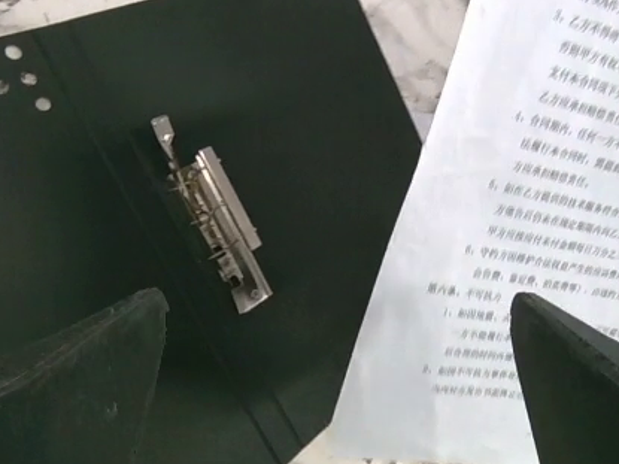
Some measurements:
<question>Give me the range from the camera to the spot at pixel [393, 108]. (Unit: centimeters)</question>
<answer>49.3 cm</answer>
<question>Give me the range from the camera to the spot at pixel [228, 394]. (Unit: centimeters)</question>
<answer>37.7 cm</answer>
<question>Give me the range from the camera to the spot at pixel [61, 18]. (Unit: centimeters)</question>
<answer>34.7 cm</answer>
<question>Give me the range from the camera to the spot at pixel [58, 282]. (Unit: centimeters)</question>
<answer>32.9 cm</answer>
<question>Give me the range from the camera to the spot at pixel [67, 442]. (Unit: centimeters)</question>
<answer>10.4 cm</answer>
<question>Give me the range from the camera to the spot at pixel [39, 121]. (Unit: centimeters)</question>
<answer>33.3 cm</answer>
